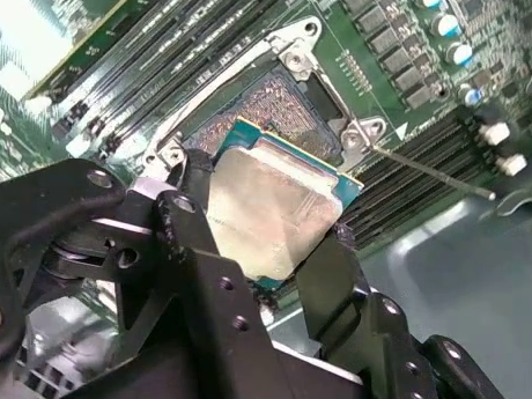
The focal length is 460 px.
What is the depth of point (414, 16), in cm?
19.2
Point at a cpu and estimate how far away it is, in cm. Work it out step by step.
Pixel: (270, 212)
Opposite edges: (210, 177), (322, 239)
Apparent size = √((322 - 210)² + (239 - 177)²) = 128 px
Real size ≈ 4.1 cm
Depth = focal length · real size / apparent size = 460 · 4.1 / 128 = 14.7 cm
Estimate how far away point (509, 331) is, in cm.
18.1
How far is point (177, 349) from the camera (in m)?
0.08
